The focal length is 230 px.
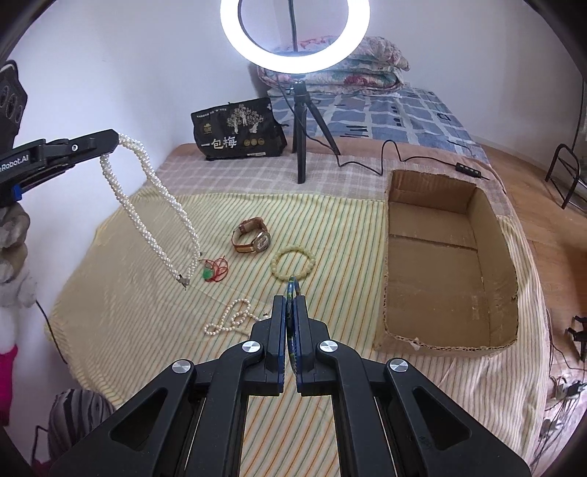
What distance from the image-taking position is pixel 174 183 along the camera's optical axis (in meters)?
0.52

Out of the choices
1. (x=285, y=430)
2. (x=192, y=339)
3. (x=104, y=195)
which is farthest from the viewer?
(x=104, y=195)

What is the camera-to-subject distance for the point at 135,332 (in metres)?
0.27

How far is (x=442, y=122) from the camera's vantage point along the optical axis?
2.086 ft

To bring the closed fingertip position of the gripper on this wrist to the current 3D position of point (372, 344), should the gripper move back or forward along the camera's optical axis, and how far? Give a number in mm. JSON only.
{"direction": "forward", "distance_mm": 91}

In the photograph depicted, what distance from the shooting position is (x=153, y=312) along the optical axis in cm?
28.9

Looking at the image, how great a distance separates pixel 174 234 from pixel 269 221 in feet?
0.61

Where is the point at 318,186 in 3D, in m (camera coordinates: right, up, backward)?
(0.055, 0.106, -0.408)

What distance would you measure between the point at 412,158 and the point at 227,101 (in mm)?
819

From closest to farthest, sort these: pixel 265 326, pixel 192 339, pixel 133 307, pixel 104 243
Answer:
pixel 265 326
pixel 192 339
pixel 133 307
pixel 104 243

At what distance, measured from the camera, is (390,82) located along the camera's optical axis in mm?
783

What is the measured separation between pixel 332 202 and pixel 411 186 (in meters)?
0.14

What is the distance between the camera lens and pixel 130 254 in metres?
0.38

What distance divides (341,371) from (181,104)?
0.87 metres

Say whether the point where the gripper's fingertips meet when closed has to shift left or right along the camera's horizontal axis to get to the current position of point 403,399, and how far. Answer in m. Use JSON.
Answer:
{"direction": "right", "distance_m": 0.032}

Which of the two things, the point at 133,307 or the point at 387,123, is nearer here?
the point at 133,307

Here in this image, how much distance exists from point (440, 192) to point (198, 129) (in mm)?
575

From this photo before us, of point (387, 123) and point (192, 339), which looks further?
point (387, 123)

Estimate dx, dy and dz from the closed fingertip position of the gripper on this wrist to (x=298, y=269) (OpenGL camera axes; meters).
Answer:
(0.012, 0.003, -0.172)

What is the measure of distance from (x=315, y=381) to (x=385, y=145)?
1.840ft

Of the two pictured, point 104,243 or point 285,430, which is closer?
point 285,430

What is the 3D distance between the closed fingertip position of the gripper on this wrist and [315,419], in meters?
0.15

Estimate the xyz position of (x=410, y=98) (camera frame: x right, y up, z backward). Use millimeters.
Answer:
(623, 747, -856)

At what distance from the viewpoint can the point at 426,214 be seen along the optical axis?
31.5cm

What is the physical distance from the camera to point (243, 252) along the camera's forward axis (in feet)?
1.10

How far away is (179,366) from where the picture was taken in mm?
63

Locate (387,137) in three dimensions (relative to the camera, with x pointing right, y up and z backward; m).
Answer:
(0.283, 0.305, -0.549)
